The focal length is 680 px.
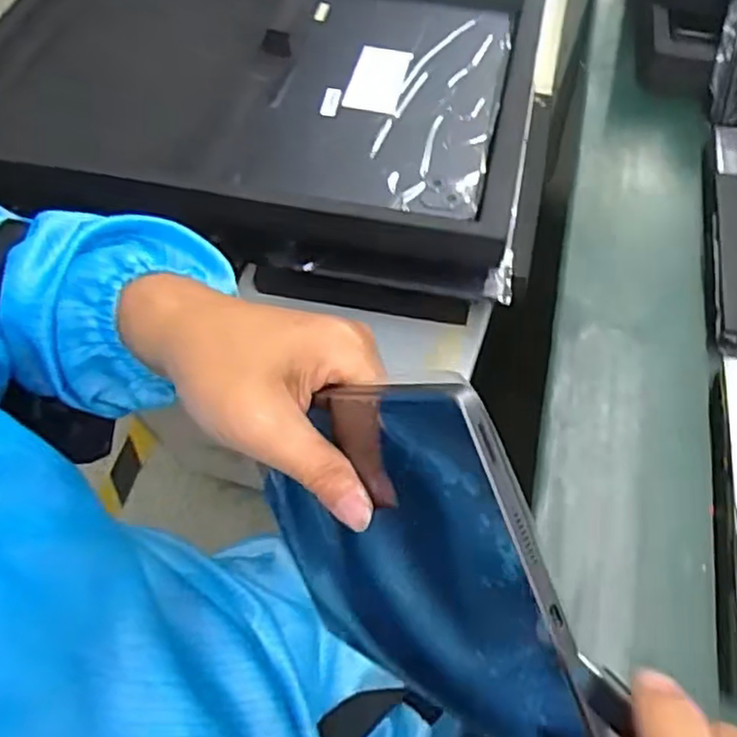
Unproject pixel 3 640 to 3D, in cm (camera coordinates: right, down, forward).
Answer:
(-13.2, 9.9, 30.2)

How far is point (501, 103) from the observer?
0.521 metres

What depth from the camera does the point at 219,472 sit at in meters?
1.108

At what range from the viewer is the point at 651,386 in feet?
1.410

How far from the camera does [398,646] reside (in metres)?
0.467

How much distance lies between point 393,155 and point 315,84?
0.102 metres

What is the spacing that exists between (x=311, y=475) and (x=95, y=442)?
18.4 cm

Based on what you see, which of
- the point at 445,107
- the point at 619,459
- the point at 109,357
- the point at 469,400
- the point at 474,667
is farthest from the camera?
the point at 445,107

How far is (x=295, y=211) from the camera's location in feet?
1.535

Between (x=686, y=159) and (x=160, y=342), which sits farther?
(x=686, y=159)

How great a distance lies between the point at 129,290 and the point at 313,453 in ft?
0.387

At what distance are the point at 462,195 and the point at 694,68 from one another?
0.742 feet

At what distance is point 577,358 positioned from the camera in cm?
43.2

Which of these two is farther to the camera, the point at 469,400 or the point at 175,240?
the point at 175,240

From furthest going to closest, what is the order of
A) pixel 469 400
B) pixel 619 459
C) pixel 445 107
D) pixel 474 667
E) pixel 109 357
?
1. pixel 445 107
2. pixel 474 667
3. pixel 619 459
4. pixel 109 357
5. pixel 469 400

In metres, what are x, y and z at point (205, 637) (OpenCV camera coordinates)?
(-0.087, 0.151, 0.438)

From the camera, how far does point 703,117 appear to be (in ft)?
1.610

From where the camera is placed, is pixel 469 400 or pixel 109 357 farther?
pixel 109 357

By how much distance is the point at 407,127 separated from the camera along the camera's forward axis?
1.682ft

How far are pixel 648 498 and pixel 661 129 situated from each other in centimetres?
30.0

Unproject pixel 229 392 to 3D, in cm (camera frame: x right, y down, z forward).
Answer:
(-5.4, 0.8, 30.3)

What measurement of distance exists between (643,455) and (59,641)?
0.312 meters

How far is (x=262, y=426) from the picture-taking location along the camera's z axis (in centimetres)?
30.1
